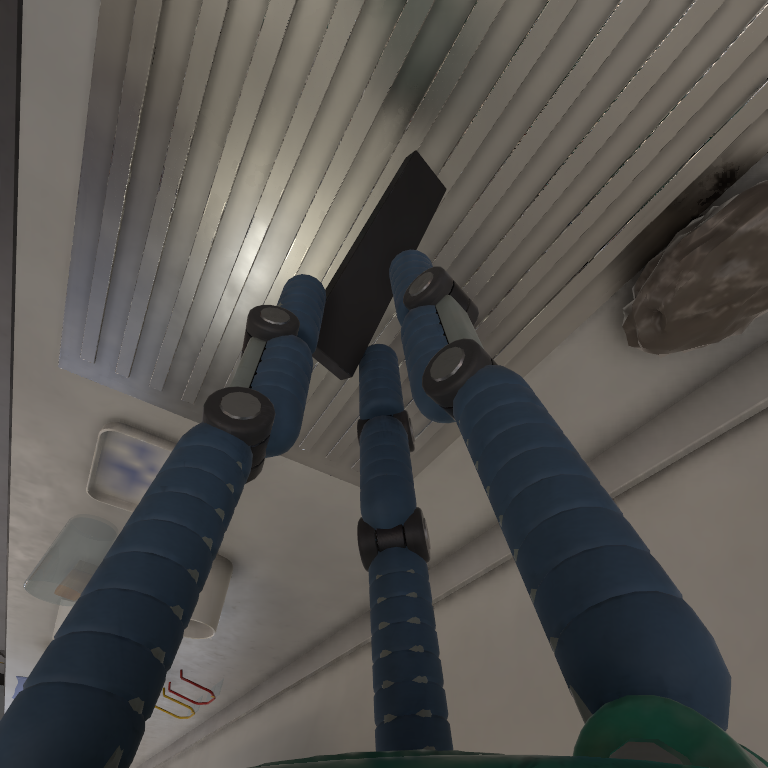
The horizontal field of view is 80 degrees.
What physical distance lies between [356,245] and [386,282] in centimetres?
2.0

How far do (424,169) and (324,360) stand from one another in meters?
0.118

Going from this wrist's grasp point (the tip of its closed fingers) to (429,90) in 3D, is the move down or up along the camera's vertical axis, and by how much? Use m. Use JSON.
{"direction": "up", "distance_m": 0.162}

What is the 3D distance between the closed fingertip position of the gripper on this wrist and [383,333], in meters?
0.249

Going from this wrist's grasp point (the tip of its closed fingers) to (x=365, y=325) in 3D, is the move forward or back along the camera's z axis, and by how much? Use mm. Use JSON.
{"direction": "forward", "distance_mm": 20}

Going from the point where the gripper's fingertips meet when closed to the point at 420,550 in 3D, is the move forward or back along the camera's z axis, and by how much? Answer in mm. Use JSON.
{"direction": "back", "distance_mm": 45}

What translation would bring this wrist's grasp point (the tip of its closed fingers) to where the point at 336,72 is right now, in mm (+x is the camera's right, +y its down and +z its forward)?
(-23, -173, 121)

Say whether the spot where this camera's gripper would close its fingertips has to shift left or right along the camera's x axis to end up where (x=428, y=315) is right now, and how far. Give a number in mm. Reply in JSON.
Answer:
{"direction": "right", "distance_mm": 18}

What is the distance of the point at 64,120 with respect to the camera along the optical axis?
0.318 meters

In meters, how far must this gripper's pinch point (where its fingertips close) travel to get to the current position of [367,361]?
0.017

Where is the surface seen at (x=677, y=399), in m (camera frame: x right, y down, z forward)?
(0.285, 0.015, 0.447)

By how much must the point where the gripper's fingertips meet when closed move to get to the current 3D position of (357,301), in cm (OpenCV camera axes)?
(-0.4, -1.2, 1.9)

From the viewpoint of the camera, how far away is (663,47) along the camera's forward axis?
0.265 metres

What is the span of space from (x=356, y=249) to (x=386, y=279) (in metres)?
0.018

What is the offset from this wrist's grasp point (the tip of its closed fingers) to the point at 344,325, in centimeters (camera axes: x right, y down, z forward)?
(-0.9, -0.2, 1.2)

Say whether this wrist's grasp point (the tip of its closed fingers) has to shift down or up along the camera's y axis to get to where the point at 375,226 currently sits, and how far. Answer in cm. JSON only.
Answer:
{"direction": "up", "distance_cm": 4.7}

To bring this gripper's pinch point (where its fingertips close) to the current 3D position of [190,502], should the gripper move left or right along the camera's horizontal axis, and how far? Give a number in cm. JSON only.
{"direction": "left", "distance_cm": 2.6}

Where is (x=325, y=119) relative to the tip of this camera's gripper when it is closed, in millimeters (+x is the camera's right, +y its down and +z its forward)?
(-32, -154, 139)

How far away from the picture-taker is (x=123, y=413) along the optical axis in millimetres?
517

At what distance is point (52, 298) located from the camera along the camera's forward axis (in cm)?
41.9
